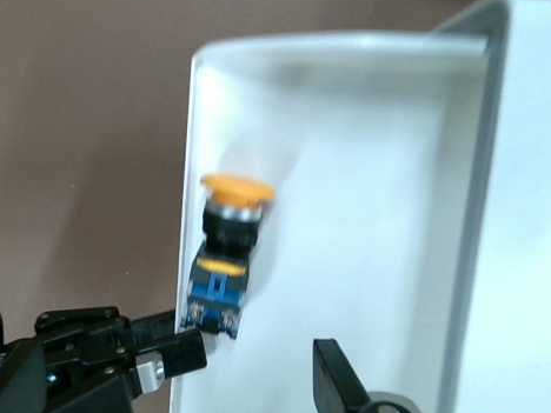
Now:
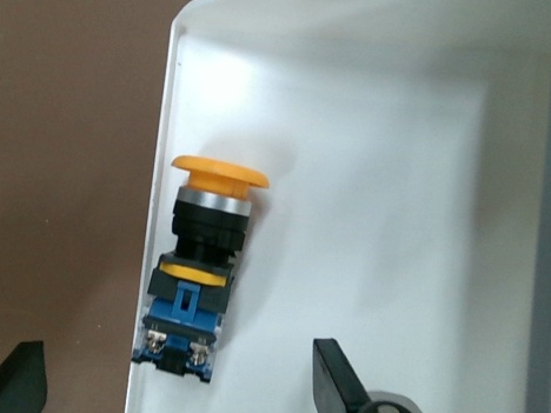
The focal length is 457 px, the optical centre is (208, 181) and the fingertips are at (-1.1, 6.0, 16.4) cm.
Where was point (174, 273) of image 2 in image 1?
[208, 267]
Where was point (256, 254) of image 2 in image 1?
[265, 239]
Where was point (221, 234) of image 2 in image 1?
[240, 236]
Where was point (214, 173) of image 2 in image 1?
[233, 193]
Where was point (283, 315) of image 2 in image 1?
[287, 281]
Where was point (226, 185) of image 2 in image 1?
[242, 200]
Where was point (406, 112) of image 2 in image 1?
[382, 127]
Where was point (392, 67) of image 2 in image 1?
[371, 91]
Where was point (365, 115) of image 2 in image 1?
[349, 129]
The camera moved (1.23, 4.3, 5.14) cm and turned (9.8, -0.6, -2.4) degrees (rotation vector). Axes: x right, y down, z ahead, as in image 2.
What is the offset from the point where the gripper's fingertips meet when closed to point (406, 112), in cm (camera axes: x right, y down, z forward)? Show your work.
Same point in image 1: (382, 127)
Lens distortion: small
With the camera's turn undone = (382, 127) rotated by (-9.8, 0.6, 2.4) degrees = (387, 213)
Parallax in y = 213 − 112 = 101 px
Pixels from centre = 213 − 181 = 32 px
Depth = (focal length × move down − pixels from centre × move ahead) ÷ parallax = (457 × 4.3 − 32 × 5.14) ÷ 101 = (1965.1 − 164.48) ÷ 101 = 1800.62 ÷ 101 = 17.8 cm
Right of the camera = (x − centre x) × depth ÷ focal length = (406 − 208) × 17.8 ÷ 457 = 7.7 cm
Down from the camera = (y − centre y) × depth ÷ focal length = (112 − 181) × 17.8 ÷ 457 = -2.7 cm
From the fingertips = (right, down, depth) − fingertips = (7.7, -2.7, 17.8) − (-1.1, 6.0, 16.4) = (8.8, -8.7, 1.4) cm
Between the fingers? no
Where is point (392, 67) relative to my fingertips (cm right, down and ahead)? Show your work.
Same point in image 1: (371, 91)
Lens distortion: small
With the camera's turn undone = (371, 91) rotated by (-9.8, 0.6, 2.4) degrees = (375, 177)
Parallax in y = 177 − 67 = 110 px
Pixels from centre = 177 − 181 = -4 px
Depth = (focal length × move down − pixels from centre × move ahead) ÷ parallax = (457 × 4.3 − (-4) × 5.14) ÷ 110 = (1965.1 − (-20.56)) ÷ 110 = 1985.66 ÷ 110 = 18.1 cm
Right of the camera = (x − centre x) × depth ÷ focal length = (392 − 208) × 18.1 ÷ 457 = 7.3 cm
Down from the camera = (y − centre y) × depth ÷ focal length = (67 − 181) × 18.1 ÷ 457 = -4.5 cm
From the fingertips = (right, down, depth) − fingertips = (7.3, -4.5, 18.1) − (-1.1, 6.0, 16.4) = (8.4, -10.5, 1.7) cm
Between the fingers? no
